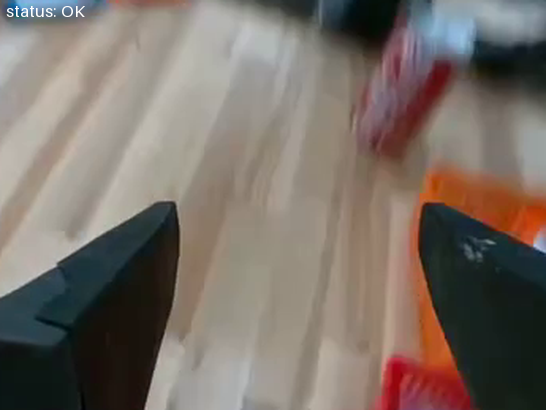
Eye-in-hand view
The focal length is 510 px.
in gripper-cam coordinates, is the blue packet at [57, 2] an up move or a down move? up
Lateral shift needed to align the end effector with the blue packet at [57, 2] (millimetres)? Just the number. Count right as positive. -201
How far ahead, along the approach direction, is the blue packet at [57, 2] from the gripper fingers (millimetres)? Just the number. 402
